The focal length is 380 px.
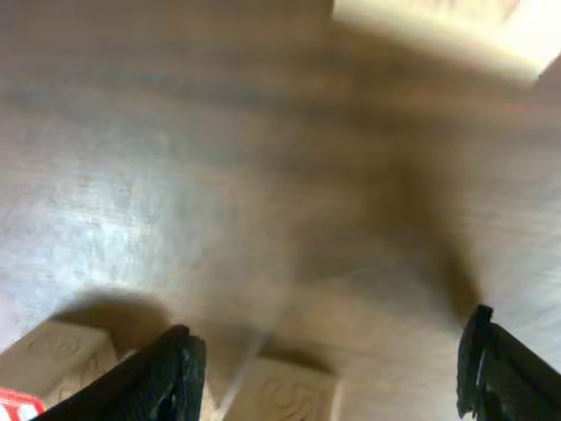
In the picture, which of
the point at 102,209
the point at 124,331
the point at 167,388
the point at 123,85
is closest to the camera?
the point at 167,388

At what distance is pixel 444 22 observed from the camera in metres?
0.07

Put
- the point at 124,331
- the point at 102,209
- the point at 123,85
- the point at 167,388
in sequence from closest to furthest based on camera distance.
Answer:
the point at 167,388
the point at 123,85
the point at 102,209
the point at 124,331

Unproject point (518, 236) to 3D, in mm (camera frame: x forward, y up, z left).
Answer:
(85, -6, -56)

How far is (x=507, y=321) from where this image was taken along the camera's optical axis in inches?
3.70

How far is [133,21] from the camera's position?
0.10 m

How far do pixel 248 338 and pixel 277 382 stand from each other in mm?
17

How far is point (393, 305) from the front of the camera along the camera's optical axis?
0.10m

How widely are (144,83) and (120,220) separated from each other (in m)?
0.04

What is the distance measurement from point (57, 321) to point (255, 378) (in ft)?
0.27

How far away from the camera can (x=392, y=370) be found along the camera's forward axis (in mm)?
112

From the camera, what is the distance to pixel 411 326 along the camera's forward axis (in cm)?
10.4

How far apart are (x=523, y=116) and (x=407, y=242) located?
0.127 ft

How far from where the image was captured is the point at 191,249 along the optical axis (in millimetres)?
118

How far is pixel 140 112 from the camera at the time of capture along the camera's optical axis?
10.5 centimetres

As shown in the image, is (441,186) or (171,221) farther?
(171,221)

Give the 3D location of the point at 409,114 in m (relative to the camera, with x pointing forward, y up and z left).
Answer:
(0.082, 0.022, -0.029)

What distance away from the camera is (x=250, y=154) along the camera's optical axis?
0.10 m

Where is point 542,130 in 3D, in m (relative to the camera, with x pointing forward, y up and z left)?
(0.075, 0.017, -0.055)

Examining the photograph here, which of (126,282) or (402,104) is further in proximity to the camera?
(126,282)

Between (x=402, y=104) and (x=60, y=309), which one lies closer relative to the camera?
(x=402, y=104)

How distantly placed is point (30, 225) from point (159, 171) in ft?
0.20

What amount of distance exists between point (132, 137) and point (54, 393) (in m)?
0.09
